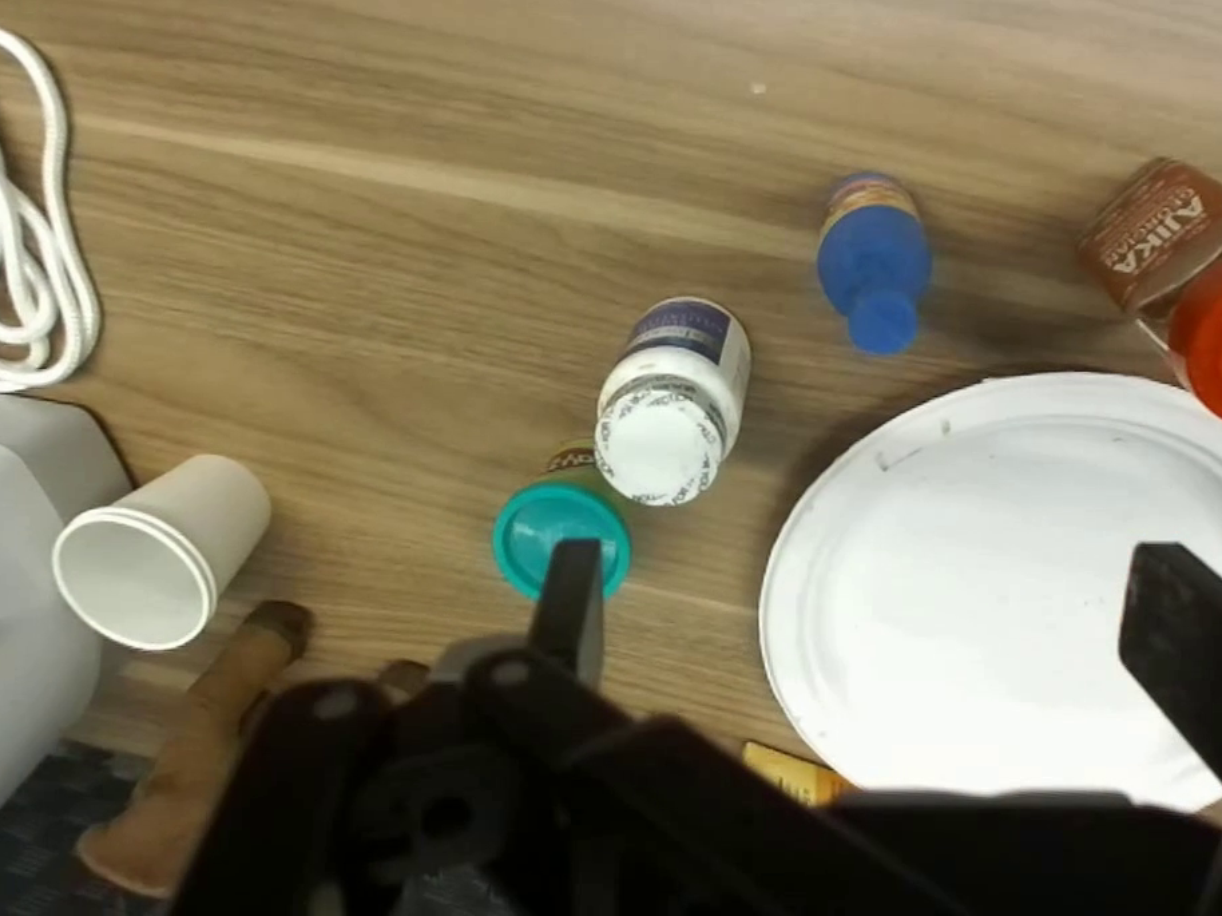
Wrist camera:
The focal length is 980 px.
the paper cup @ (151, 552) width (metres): 0.058
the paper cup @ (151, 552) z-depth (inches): 15.0
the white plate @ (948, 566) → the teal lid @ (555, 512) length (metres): 0.161
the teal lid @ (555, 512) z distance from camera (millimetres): 350
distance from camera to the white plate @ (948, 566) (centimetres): 39.5
